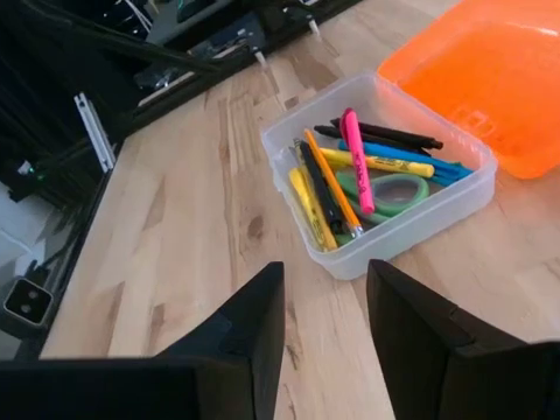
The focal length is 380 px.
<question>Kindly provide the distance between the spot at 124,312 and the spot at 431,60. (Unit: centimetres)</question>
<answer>approx. 40.0 cm</answer>
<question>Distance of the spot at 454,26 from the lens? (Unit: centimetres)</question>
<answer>approx. 38.0 cm</answer>
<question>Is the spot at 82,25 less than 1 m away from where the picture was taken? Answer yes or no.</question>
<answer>yes</answer>
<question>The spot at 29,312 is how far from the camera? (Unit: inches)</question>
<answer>approx. 15.4 in</answer>
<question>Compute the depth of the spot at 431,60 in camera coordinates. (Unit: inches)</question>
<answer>approx. 15.3 in</answer>
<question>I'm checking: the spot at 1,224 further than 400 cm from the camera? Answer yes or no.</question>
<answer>no</answer>
